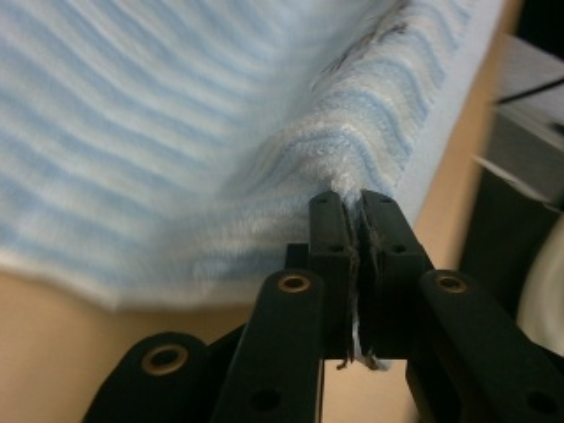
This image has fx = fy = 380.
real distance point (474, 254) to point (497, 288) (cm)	2.9
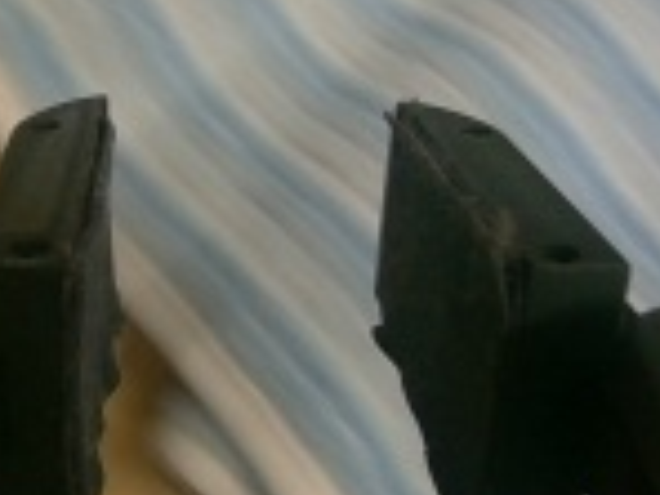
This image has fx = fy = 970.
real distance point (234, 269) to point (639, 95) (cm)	8.5
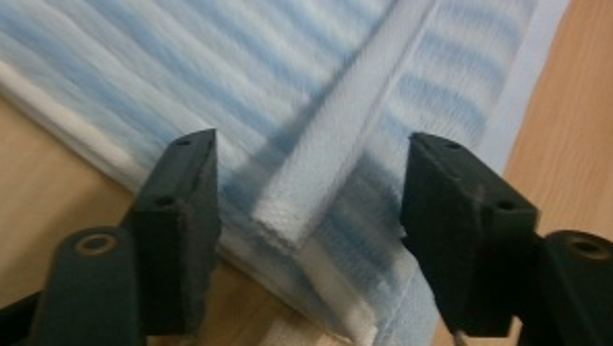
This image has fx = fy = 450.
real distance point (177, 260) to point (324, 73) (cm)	8.0
